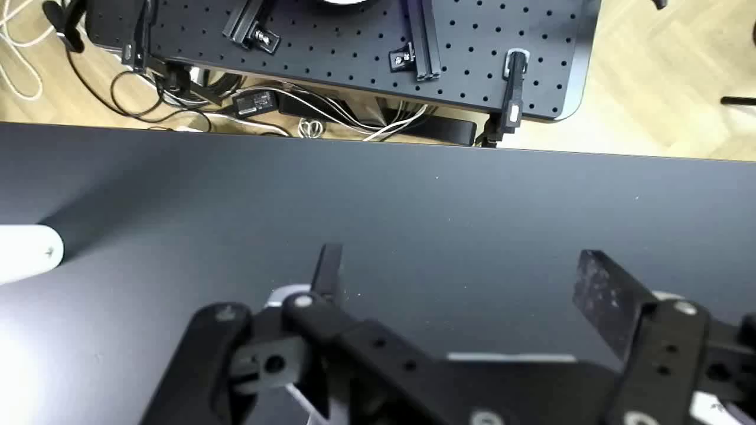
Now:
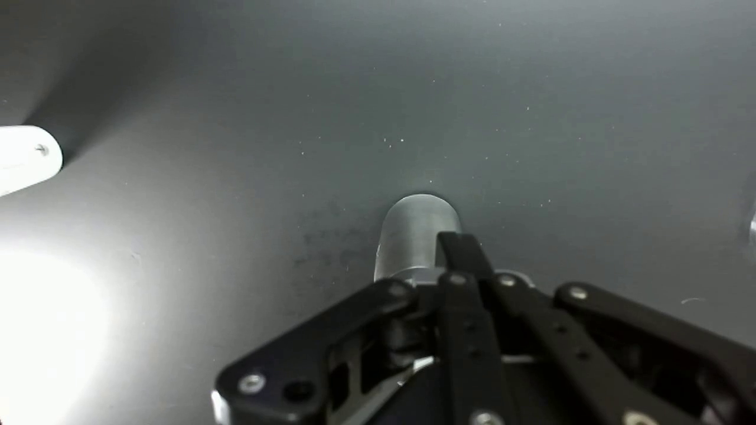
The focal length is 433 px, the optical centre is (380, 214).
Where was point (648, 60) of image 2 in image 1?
[562, 264]
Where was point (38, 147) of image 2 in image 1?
[47, 251]
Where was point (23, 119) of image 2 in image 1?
[40, 219]
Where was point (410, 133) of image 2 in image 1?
[366, 289]
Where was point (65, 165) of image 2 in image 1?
[62, 263]
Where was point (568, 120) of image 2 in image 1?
[497, 300]
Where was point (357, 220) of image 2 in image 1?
hidden
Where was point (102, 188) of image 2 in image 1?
[88, 289]
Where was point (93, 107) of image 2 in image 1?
[103, 221]
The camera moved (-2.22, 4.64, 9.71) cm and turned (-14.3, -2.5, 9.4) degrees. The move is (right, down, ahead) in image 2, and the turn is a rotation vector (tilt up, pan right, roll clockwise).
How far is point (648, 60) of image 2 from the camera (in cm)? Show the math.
Same point in image 1: (562, 264)
Lens distortion: small
Without the rotation = (562, 264) rotated by (14.3, 2.5, -9.4) degrees = (584, 123)
Disparity in x = 584 - 648 = -64 px
Pixels from centre = 584 - 380 = 204 px
Depth = (focal length * move right - pixels from centre * move ahead) / disparity = (433 * (-2.22) - 204 * 9.71) / (-64) = (-961.26 - 1980.84) / (-64) = -2942.1 / (-64) = 46.0 cm
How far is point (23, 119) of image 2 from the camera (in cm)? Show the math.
Same point in image 1: (40, 219)
Lens distortion: small
Without the rotation = (40, 219) rotated by (14.3, 2.5, -9.4) degrees = (62, 165)
Disparity in y = 165 - 119 = 46 px
Pixels from centre = 165 - 214 = -49 px
Depth = (focal length * move down - pixels from centre * move ahead) / disparity = (433 * 4.64 - (-49) * 9.71) / 46 = (2009.12 - (-475.79)) / 46 = 2484.91 / 46 = 54.0 cm
